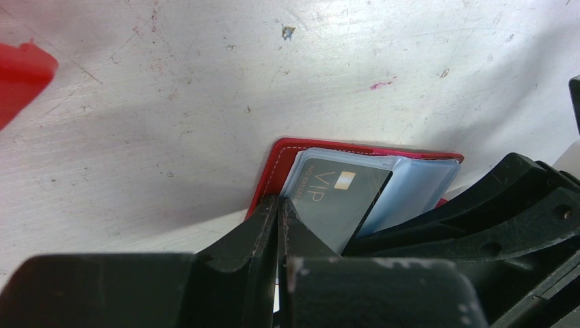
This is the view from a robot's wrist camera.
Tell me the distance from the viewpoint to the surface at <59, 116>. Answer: approx. 8.7 cm
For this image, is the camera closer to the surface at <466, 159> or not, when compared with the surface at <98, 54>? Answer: no
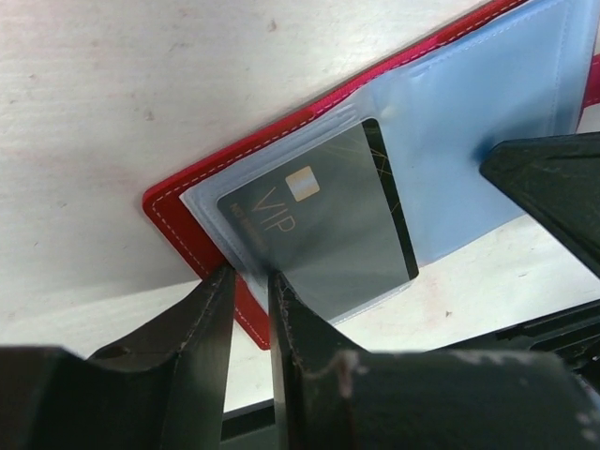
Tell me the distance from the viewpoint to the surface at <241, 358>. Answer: approx. 19.4 cm
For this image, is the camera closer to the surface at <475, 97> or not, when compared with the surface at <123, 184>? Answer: no
